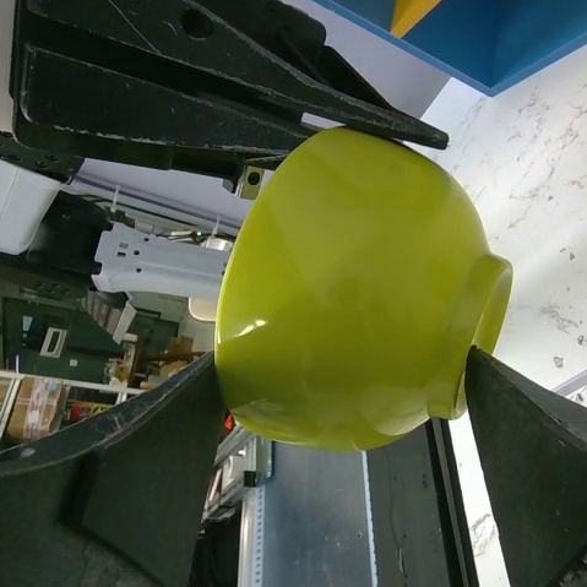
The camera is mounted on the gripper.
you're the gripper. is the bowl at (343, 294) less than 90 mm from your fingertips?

Yes.

